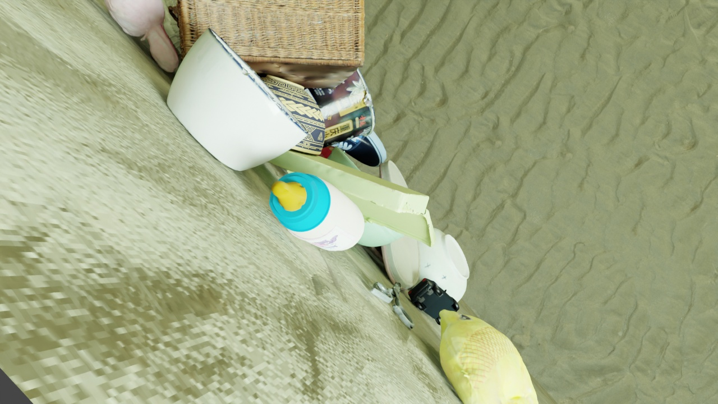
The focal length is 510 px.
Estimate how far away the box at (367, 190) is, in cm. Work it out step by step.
Endpoints: (269, 162), (432, 243)
Actual span ≈ 18.8 cm
Span in pixels = sqrt((432 - 269)^2 + (243 - 162)^2) = 182 px
Depth = focal length * actual span / span in pixels = 510 * 18.8 / 182 = 52.7 cm
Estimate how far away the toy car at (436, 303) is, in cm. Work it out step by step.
Endpoints: (420, 280), (456, 311)
Actual span ≈ 7.0 cm
Span in pixels = sqrt((456 - 420)^2 + (311 - 280)^2) = 48 px
Depth = focal length * actual span / span in pixels = 510 * 7.0 / 48 = 74.4 cm
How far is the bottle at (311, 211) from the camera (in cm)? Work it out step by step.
Endpoints: (272, 186), (361, 237)
Actual span ≈ 8.3 cm
Span in pixels = sqrt((361 - 272)^2 + (237 - 186)^2) = 103 px
Depth = focal length * actual span / span in pixels = 510 * 8.3 / 103 = 41.1 cm
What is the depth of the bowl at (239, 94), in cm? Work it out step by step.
Endpoints: (192, 45), (286, 152)
Actual span ≈ 11.7 cm
Span in pixels = sqrt((286 - 192)^2 + (152 - 45)^2) = 142 px
Depth = focal length * actual span / span in pixels = 510 * 11.7 / 142 = 42.0 cm
